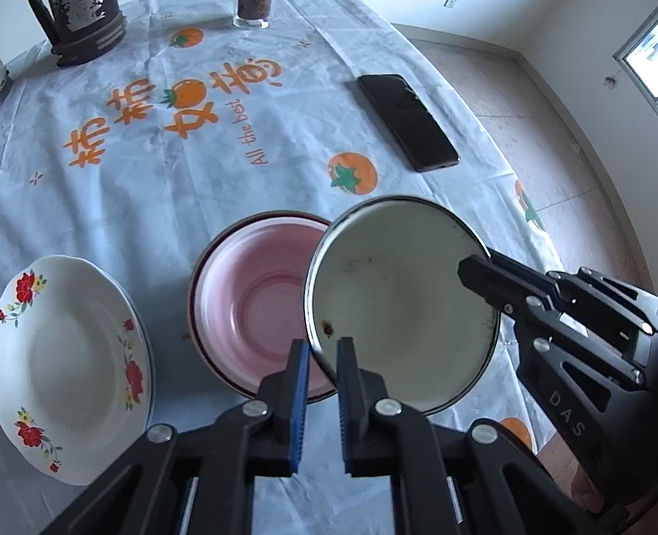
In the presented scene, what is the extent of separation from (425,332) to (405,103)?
315 millimetres

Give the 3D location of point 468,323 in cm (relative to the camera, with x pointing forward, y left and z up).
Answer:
(15.6, -7.7, -3.1)

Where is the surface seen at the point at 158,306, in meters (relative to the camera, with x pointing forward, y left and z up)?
(0.226, 0.139, -0.032)

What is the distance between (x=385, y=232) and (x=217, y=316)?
0.382ft

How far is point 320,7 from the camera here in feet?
1.400

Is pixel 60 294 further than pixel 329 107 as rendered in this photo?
No

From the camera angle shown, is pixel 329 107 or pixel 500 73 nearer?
pixel 329 107

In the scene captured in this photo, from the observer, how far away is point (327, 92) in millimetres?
341

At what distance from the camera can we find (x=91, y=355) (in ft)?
0.605

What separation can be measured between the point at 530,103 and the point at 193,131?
2.935m

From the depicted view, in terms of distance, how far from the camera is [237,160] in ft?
0.932

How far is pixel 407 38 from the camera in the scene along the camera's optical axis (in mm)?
1884

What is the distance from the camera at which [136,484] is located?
0.050m

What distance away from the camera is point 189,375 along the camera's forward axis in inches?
8.46

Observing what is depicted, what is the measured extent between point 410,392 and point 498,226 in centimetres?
27.1

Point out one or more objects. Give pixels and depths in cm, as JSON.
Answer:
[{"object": "tablecloth", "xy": [78, 175], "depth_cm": 24.0}]

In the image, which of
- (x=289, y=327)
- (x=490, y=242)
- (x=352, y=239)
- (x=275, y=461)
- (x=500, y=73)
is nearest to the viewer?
(x=275, y=461)

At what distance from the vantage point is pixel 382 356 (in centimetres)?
16.7
